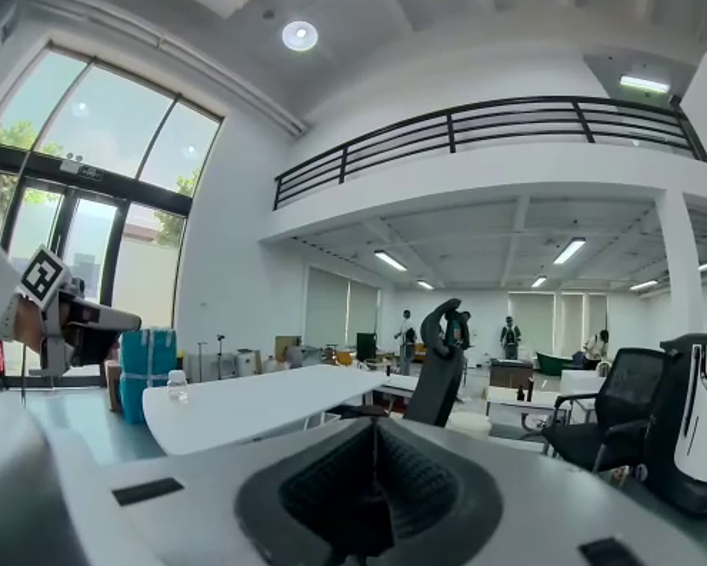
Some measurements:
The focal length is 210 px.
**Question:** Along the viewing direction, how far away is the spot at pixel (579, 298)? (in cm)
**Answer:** Around 377.2 centimeters.

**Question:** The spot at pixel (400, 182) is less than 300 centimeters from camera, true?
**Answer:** Yes

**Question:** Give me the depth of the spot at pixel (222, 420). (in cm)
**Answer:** 57.5 centimeters or so.

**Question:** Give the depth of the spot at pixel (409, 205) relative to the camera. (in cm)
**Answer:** The depth is 220.5 centimeters.

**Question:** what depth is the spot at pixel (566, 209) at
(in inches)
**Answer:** Roughly 74.8 inches from the viewpoint.

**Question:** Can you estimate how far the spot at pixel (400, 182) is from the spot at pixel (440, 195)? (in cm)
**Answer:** About 46.9 centimeters, straight-line.

